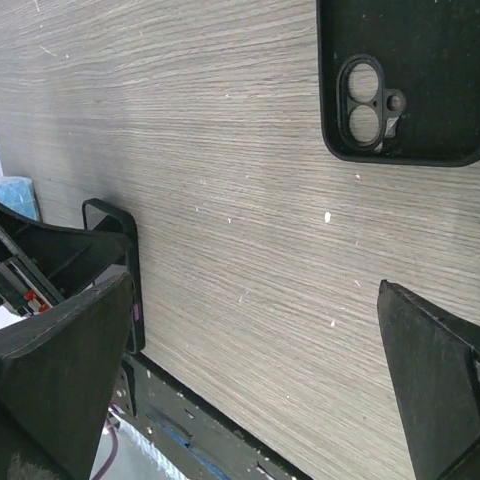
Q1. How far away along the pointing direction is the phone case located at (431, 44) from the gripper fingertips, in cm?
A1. 8.0 centimeters more.

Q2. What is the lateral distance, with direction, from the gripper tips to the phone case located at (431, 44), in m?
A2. Around 0.067 meters right.

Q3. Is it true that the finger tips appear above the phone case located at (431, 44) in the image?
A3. No.

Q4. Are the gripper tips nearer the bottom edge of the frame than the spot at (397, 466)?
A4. No.

